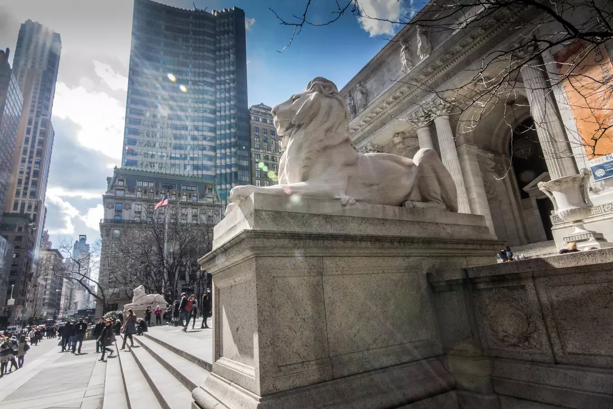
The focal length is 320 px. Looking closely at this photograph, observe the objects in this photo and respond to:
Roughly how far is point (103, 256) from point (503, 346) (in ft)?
153

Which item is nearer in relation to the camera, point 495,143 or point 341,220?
point 341,220

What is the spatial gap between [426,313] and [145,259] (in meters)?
30.2

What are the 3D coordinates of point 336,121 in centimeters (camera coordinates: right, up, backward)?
(34, 93, -357)

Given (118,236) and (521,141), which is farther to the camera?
(118,236)

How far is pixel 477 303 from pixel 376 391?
4.08 ft

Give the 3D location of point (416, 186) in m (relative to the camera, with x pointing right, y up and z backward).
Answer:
(1.34, 0.22, -3.88)

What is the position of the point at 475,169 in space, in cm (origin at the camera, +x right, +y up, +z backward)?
(1078, 225, -2027)

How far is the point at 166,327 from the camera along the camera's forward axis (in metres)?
17.8

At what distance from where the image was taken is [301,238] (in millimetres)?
2467

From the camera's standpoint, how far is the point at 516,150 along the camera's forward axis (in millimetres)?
22453

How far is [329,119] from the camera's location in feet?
11.6

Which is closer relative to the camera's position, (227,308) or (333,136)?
(227,308)

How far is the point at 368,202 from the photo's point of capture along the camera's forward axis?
3404mm

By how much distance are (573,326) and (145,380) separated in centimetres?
600

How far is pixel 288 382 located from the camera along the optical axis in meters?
2.17

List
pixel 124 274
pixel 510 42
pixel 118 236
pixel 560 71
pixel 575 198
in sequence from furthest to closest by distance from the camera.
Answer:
pixel 118 236
pixel 124 274
pixel 510 42
pixel 560 71
pixel 575 198

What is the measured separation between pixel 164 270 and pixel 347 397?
3082 centimetres

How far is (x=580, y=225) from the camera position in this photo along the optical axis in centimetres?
1027

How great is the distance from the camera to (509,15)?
15906mm

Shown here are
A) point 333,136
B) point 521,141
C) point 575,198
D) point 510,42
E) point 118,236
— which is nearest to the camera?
point 333,136

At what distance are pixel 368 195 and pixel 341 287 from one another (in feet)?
4.06

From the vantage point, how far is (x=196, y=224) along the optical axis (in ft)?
117
